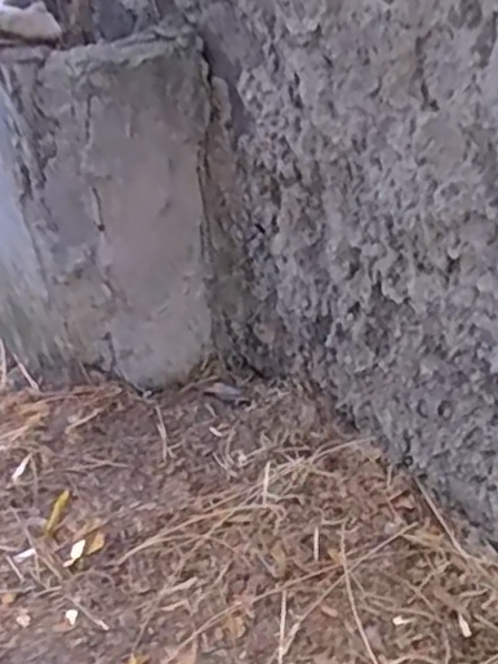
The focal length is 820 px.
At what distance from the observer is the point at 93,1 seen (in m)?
1.476

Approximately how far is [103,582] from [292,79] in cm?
75.9

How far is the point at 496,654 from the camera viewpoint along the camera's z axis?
1.039 m

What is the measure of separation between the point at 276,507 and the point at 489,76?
0.657 meters

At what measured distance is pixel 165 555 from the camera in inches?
48.19

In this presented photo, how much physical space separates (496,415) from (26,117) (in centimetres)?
79.5

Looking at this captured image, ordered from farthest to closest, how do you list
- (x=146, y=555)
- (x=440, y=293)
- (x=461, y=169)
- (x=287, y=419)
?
(x=287, y=419) > (x=146, y=555) > (x=440, y=293) > (x=461, y=169)

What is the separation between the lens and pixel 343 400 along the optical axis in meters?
1.350

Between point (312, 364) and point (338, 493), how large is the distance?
0.759 ft

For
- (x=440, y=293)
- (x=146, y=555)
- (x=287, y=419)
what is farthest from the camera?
(x=287, y=419)

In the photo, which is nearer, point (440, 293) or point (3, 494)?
point (440, 293)

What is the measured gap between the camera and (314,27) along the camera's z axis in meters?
1.125

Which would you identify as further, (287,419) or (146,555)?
(287,419)

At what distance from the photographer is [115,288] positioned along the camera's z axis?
4.509ft

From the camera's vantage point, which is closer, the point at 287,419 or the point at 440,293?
the point at 440,293

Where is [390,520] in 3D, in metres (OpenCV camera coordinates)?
(0.218, 0.291, 1.228)

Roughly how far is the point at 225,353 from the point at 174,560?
0.446 meters

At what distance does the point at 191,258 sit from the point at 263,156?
0.247m

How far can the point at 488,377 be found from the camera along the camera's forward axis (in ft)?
3.613

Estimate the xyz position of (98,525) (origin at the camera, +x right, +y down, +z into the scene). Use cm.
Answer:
(-23.8, 30.8, 128.0)

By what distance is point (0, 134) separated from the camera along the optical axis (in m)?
1.381

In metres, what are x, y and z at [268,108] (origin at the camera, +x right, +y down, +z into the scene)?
(0.031, -0.304, 1.240)

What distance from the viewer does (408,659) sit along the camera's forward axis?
1035 mm
